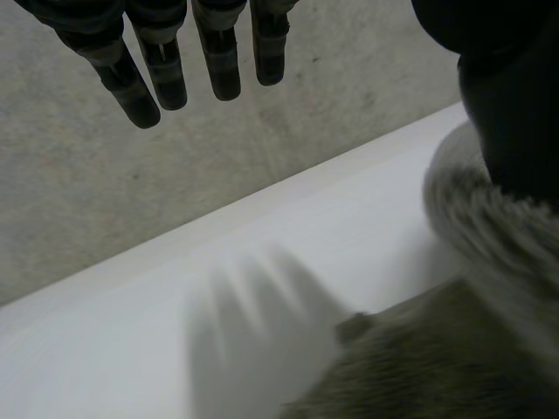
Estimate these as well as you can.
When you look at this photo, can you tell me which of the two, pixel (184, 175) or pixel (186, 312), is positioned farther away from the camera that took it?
Pixel (184, 175).
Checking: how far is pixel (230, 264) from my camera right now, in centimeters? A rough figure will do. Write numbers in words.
Thirty-four centimetres.
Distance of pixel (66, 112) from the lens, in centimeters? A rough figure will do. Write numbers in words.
Forty-eight centimetres.
